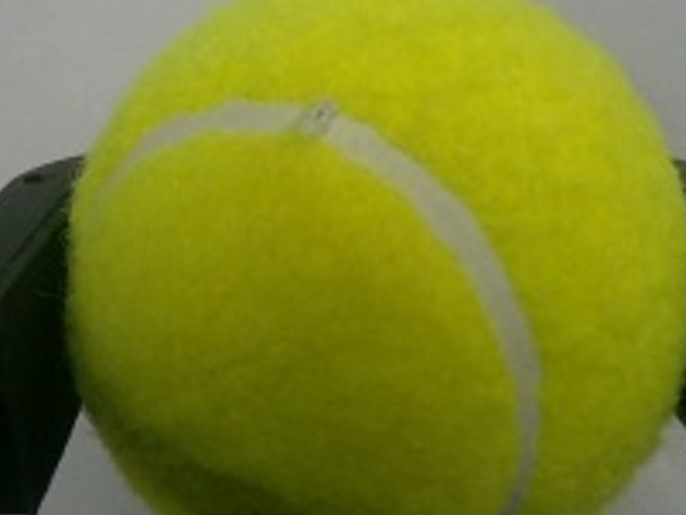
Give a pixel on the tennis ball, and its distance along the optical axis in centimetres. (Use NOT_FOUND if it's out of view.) (377, 277), 6.1 centimeters
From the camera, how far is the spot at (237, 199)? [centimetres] 6.2 centimeters.
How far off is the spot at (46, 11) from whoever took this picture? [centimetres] 16.6 centimeters.
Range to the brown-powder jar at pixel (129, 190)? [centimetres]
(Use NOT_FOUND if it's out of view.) NOT_FOUND
